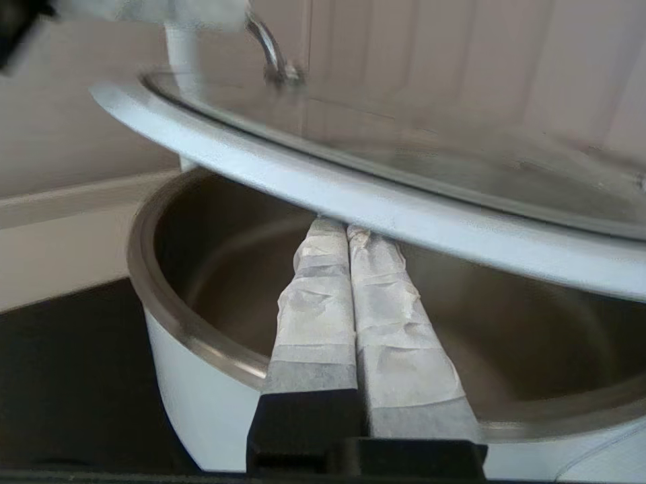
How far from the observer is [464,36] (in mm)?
454

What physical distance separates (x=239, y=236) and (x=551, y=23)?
332 mm

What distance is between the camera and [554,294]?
0.321 metres

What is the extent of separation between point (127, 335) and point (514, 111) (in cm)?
40.1

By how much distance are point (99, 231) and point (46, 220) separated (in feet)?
0.235

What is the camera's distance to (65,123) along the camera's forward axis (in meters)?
0.511

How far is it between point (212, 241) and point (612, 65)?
0.353m

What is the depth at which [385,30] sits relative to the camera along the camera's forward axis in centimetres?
54.4

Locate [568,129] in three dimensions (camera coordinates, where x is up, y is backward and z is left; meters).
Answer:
(0.099, -0.384, -0.216)

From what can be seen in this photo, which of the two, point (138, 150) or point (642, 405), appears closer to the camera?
point (642, 405)

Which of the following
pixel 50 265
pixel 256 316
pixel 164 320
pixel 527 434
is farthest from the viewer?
pixel 50 265

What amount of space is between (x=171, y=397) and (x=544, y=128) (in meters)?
0.384

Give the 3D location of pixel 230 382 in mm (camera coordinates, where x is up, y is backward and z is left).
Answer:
(-55, -166, 36)

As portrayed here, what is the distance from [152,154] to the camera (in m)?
0.585

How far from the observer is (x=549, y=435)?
0.472 ft

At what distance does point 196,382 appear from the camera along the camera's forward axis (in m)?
0.185

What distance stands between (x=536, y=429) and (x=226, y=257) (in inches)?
10.98

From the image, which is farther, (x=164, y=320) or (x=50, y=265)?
(x=50, y=265)

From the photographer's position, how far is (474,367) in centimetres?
31.9

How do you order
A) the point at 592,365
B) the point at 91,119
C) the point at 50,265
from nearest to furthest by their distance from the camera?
the point at 592,365
the point at 50,265
the point at 91,119

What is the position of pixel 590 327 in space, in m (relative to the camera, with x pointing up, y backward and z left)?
(-0.057, -0.288, -0.176)

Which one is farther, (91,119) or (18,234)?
(91,119)

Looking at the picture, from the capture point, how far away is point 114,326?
0.336 metres
